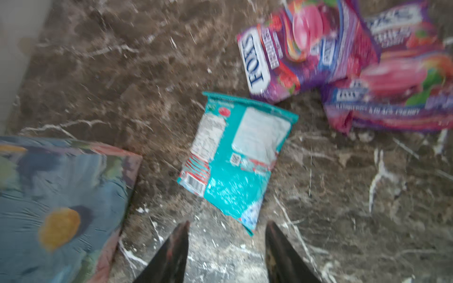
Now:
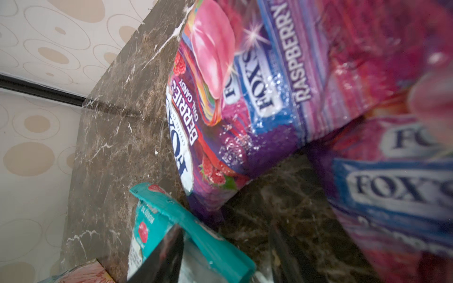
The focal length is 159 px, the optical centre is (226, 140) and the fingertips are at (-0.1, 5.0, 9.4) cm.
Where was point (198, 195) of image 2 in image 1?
[268, 93]
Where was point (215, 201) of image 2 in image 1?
[277, 98]
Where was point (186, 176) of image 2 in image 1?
[259, 83]
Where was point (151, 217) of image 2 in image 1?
[231, 104]
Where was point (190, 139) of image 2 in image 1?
[272, 65]
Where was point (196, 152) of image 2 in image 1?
[276, 72]
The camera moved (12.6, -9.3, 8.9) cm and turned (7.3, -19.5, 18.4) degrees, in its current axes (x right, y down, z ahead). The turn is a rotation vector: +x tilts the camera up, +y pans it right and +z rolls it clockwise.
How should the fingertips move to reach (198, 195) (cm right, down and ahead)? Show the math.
Match in image 1: (268, 93)
Lens distortion: small
With the camera's turn undone = (268, 93) rotated by (-7.3, 19.5, -18.4) degrees = (313, 88)
Disparity in x = 313 - 198 = 115 px
Pixels from centre = 313 - 226 = 87 px
Depth = (focal length · move right - pixels from centre · move ahead) / disparity = (159 · 12.6 - 87 · 8.9) / 115 = (2003.4 - 774.3) / 115 = 1229.1 / 115 = 10.7 cm
Right of the camera ≈ -1.9 cm
Down from the camera ≈ 3.5 cm
Offset = (right, down, depth) - fingertips = (-1.9, 3.5, 10.7) - (-0.1, 5.0, 9.4) = (-1.8, -1.5, 1.3) cm
Is that point where the fingertips would close? no
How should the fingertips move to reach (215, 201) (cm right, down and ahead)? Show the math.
Match in image 1: (277, 98)
Lens distortion: small
With the camera's turn undone = (277, 98) rotated by (-7.3, 19.5, -18.4) degrees = (326, 89)
Disparity in y = 89 - 201 = -112 px
Pixels from centre = 89 - 140 = -51 px
Depth = (focal length · move down - pixels from centre · move ahead) / disparity = (159 · (-9.3) - (-51) · 8.9) / (-112) = (-1478.7 - (-453.9)) / (-112) = -1024.8 / (-112) = 9.2 cm
Right of the camera = (x - centre x) · depth / focal length = (215 - 226) · 9.2 / 159 = -0.6 cm
Down from the camera = (y - centre y) · depth / focal length = (201 - 140) · 9.2 / 159 = 3.5 cm
Offset = (right, down, depth) - fingertips = (-0.6, 3.5, 9.2) - (-0.1, 5.0, 9.4) = (-0.5, -1.5, -0.2) cm
Is that point where the fingertips would close? maybe
